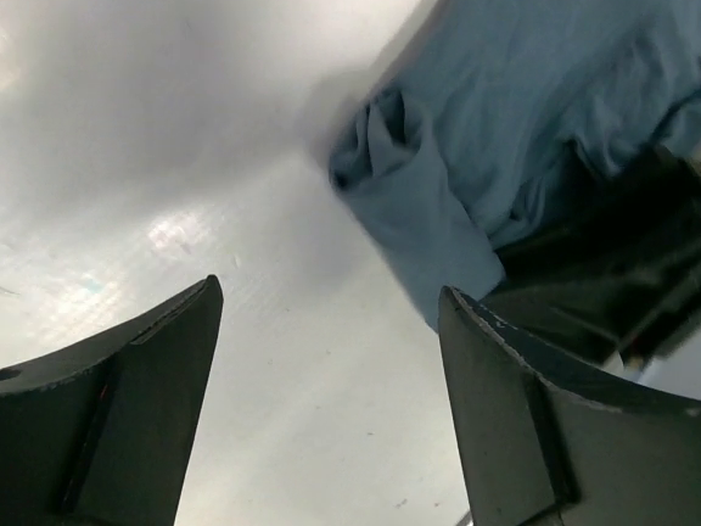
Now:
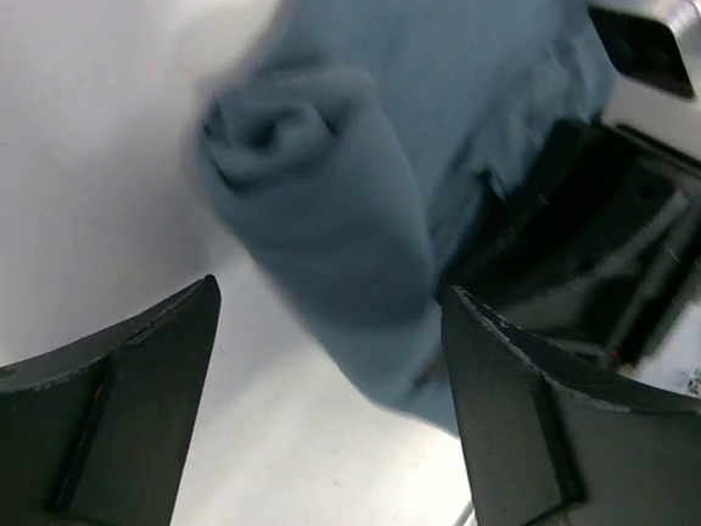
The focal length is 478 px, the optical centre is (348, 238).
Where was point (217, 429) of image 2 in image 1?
[280, 371]
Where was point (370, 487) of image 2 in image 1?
[399, 446]
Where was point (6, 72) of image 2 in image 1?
[171, 112]
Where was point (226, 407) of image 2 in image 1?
[289, 355]
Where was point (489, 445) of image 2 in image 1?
on the gripper
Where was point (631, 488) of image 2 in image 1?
on the gripper
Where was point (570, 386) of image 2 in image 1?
on the gripper
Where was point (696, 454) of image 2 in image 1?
on the gripper
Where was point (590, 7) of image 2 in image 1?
moved
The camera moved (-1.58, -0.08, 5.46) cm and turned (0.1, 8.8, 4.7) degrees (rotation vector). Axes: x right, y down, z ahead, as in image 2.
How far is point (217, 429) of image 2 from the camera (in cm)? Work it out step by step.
Same point in image 1: (280, 371)
Lens distortion: small
Without the rotation = (280, 371) rotated by (-0.1, -8.8, -4.7) degrees = (215, 385)
Shift in y = 385 − 429 = -44 px
Pixels from centre = 385 − 238 = 147 px
Depth = (focal length × move down − pixels from centre × move ahead) / shift = (478 × (-0.08) − 147 × 5.46) / (-44) = (-38.24 − 802.62) / (-44) = -840.86 / (-44) = 19.1 cm
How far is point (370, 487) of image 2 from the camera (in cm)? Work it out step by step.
Same point in image 1: (399, 446)
Lens distortion: small
Without the rotation = (399, 446) rotated by (-0.1, -8.8, -4.7) degrees = (342, 444)
Shift in y = 444 − 487 = -43 px
Pixels from centre = 444 − 238 = 206 px
Depth = (focal length × move down − pixels from centre × move ahead) / shift = (478 × (-0.08) − 206 × 5.46) / (-43) = (-38.24 − 1124.76) / (-43) = -1163 / (-43) = 27.0 cm
